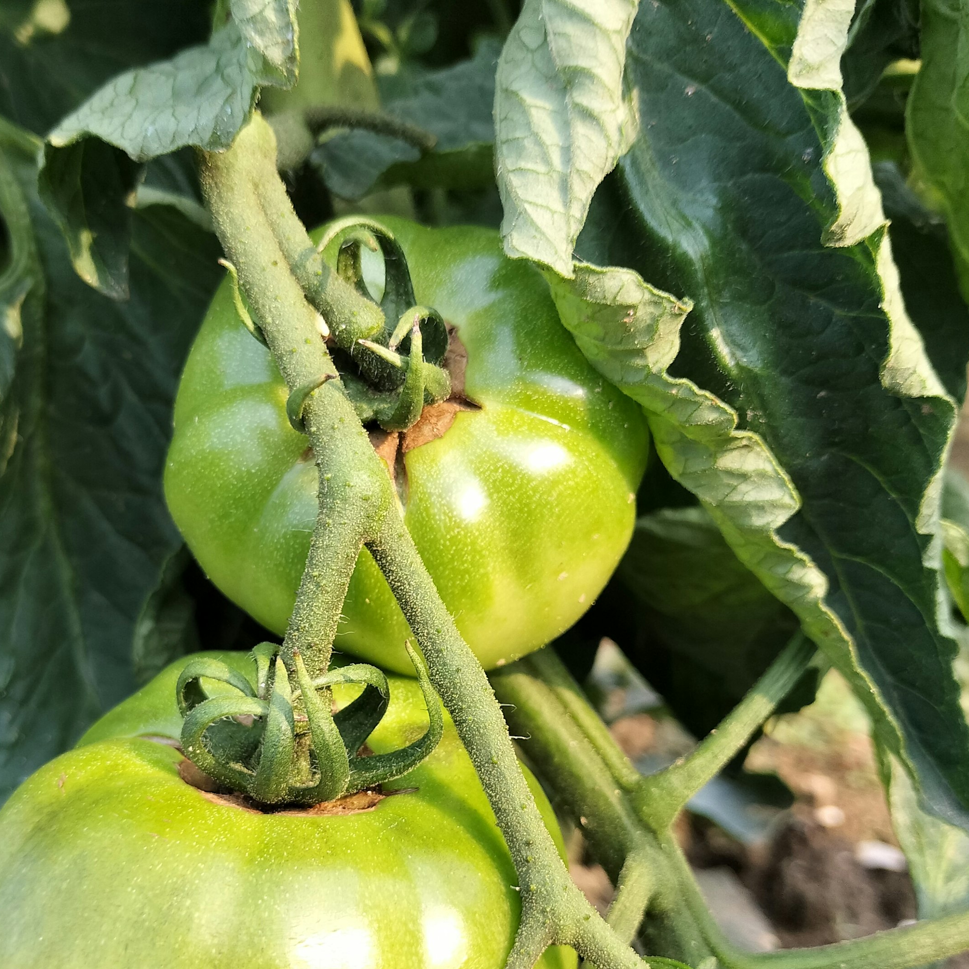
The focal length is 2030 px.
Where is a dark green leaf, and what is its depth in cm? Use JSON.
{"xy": [63, 527], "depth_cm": 34.8}
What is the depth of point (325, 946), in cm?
24.2
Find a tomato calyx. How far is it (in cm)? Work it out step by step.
Pixel: (293, 730)
Edge pixels: (184, 722), (436, 740)
Size in pixels = √((436 - 184)² + (740 - 722)²) = 253 px
Physical size ≈ 3.2 cm
Distance from the camera = focal length · physical size / size in pixels = 2030 · 3.2 / 253 = 25.7 cm
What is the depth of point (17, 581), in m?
0.339
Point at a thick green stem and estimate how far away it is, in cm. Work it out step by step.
Pixel: (302, 364)
Edge pixels: (249, 123), (328, 663)
Size in pixels = √((328 - 249)² + (663 - 123)²) = 546 px
Physical size ≈ 6.9 cm
Distance from the camera = focal length · physical size / size in pixels = 2030 · 6.9 / 546 = 25.7 cm
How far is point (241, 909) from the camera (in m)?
0.243
